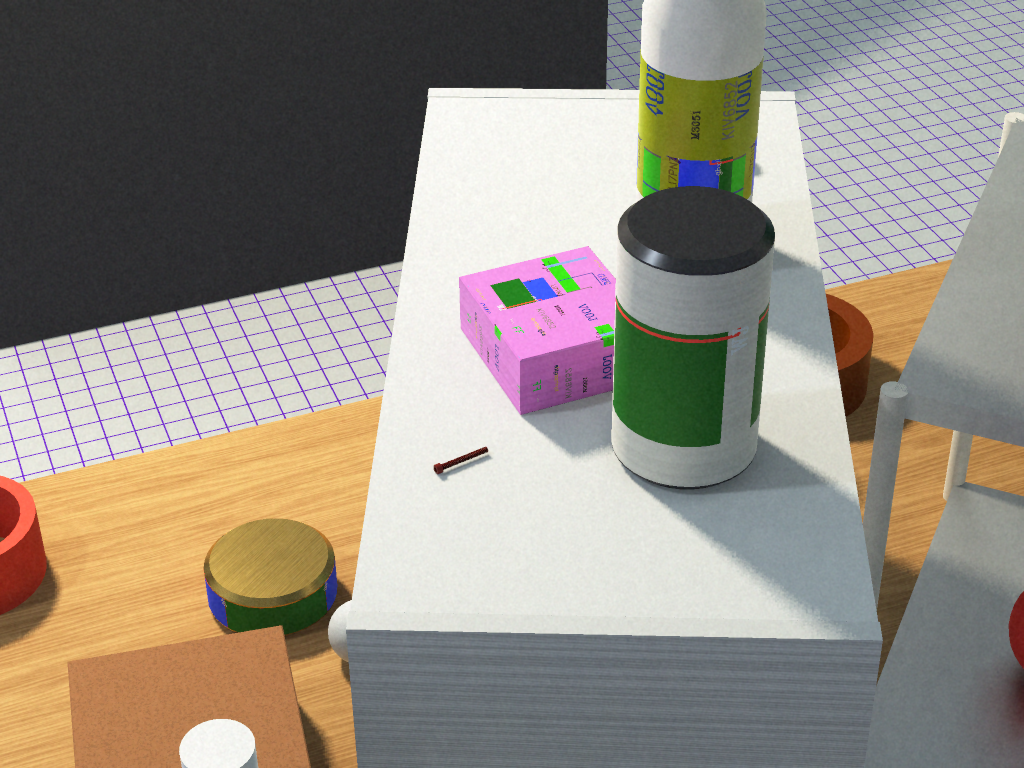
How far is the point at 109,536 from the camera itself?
4.336 ft

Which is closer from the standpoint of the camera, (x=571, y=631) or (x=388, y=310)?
(x=571, y=631)

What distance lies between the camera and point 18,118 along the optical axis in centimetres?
240.7

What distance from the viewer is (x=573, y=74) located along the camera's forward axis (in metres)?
2.676

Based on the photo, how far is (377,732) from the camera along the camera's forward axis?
824 mm

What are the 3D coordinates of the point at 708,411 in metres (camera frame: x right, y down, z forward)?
(0.084, 0.012, 0.826)

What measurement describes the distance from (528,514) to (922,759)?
0.406 meters

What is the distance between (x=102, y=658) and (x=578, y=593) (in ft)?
1.450

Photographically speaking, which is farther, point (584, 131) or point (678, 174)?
point (584, 131)

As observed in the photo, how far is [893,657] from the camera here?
1200mm

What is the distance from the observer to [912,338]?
4.914 ft

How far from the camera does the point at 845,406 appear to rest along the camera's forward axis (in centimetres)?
141.2

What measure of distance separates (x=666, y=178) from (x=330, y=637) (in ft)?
1.337

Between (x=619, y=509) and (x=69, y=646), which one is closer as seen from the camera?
(x=619, y=509)

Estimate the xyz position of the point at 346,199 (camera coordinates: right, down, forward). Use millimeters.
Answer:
(-228, -254, 2655)

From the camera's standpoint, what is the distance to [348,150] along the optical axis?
261.1 cm
